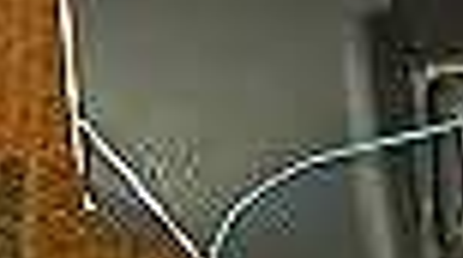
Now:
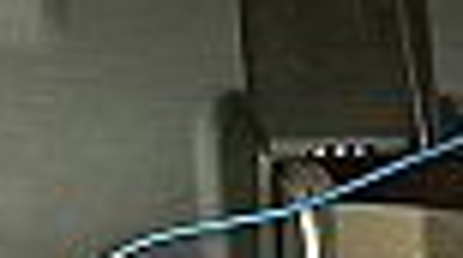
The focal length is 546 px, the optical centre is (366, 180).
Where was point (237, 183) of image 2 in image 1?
[390, 104]
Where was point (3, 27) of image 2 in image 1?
out of view
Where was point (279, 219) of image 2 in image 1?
[437, 135]
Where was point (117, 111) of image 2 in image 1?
[269, 35]
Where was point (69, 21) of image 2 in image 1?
out of view
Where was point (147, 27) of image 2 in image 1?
out of view
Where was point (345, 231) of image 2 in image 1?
out of view
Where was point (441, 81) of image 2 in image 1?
out of view
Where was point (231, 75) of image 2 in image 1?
out of view
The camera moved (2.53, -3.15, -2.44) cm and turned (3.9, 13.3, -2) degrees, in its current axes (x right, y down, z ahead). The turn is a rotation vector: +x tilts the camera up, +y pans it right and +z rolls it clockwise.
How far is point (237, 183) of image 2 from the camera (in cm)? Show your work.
In image 1: (390, 104)
Lens distortion: small
With the camera's turn undone = (390, 104) rotated by (-3.9, -13.3, 2) degrees = (264, 139)
Shift in y = 139 - 183 = -44 px
Pixels from centre = 139 - 180 = -41 px
Depth = (focal length × move down - pixels from centre × move ahead) / shift = (546 × (-3.15) - (-41) × (-2.44)) / (-44) = (-1719.9 - 100.04) / (-44) = -1819.94 / (-44) = 41.4 cm
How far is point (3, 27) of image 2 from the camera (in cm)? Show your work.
In image 1: out of view, so can't triangulate
Depth ≈ 36.8 cm
